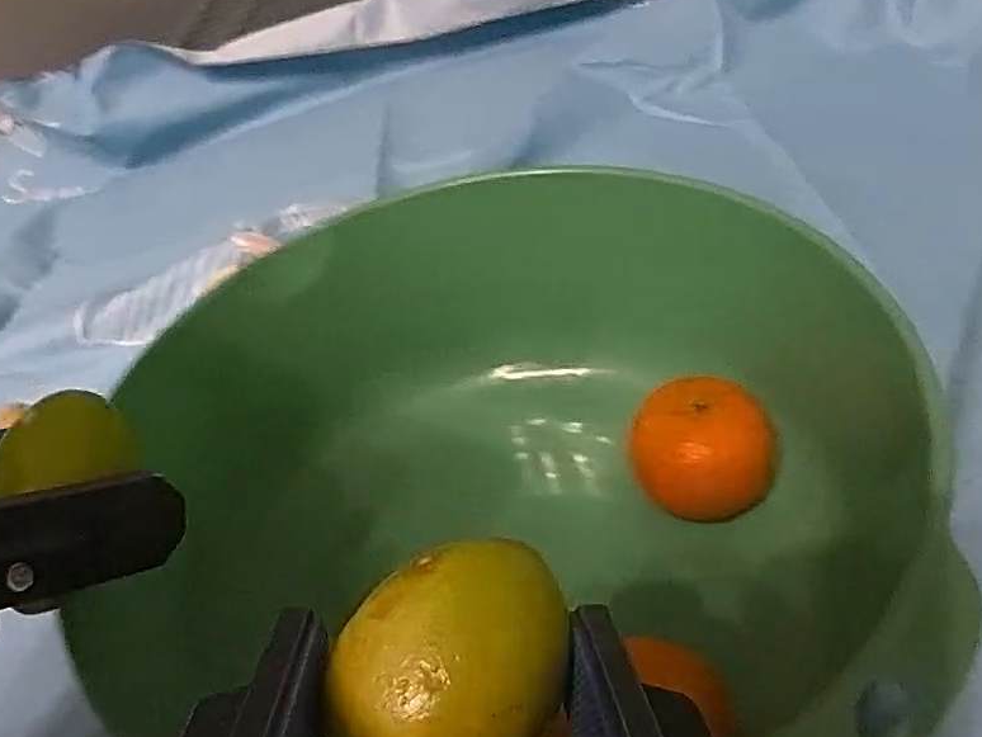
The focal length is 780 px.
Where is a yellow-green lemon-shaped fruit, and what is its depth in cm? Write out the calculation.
Pixel: (447, 669)
Edge pixels: (326, 679), (563, 679)
Size in the image = 563 − 326 = 237 px
Physical size ≈ 3.3 cm
Depth = focal length × physical size ÷ size in the image = 780 × 3.3 ÷ 237 = 10.9 cm
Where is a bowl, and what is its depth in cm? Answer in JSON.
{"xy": [439, 365], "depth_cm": 27.0}
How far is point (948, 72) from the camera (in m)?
0.396
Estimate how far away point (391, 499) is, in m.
0.253
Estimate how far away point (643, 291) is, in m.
0.239
